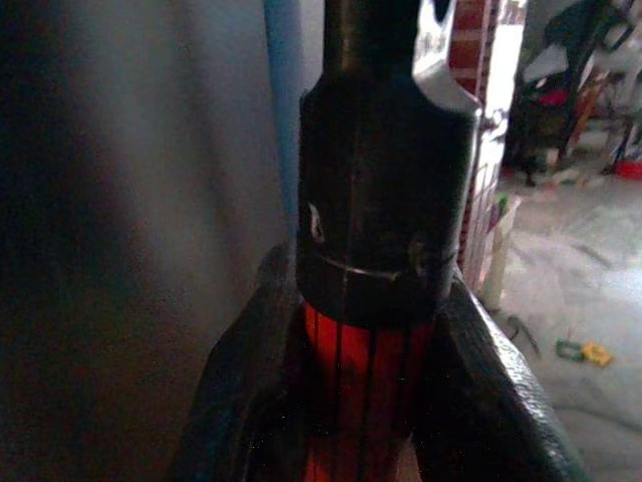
(1) am i right that pixel 618,415 is further from camera than the red handle at 366,393
Answer in JSON.
Solution: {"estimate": true}
(2) Any idea how far pixel 390,373 is from pixel 309,94? Measure in centimeters. Answer in JSON.
Solution: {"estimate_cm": 4.3}
(3) What's the distance from my viewpoint to pixel 493,22? Measure in centimeters. Answer in JSON.
Solution: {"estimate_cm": 53.9}
